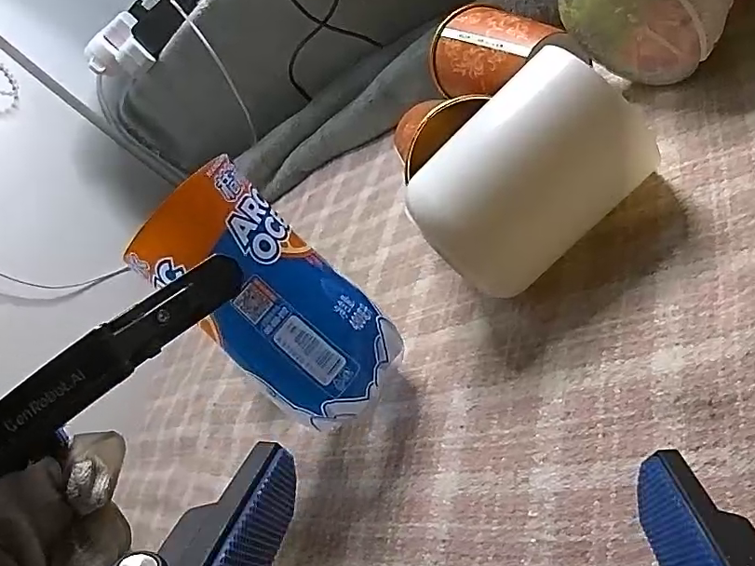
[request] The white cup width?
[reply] 67 millimeters
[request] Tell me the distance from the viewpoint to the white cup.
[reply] 211 millimeters
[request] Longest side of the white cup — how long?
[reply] 94 millimeters
